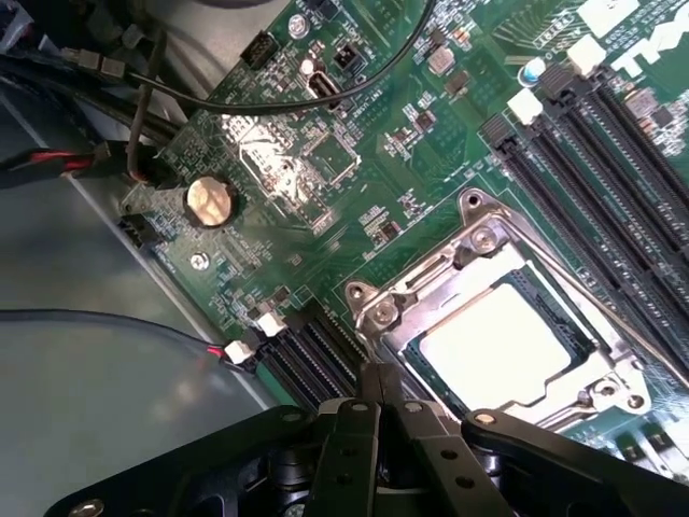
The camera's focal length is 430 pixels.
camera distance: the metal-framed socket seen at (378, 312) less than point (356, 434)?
No.
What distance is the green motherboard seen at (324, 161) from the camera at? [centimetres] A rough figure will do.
Around 16 cm.
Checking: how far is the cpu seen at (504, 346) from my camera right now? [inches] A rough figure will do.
Around 6 in.
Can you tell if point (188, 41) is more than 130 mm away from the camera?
Yes.
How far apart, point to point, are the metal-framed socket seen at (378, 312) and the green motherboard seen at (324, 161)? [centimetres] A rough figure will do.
Around 6 cm.
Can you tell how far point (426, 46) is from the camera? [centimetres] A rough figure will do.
Around 14 cm.
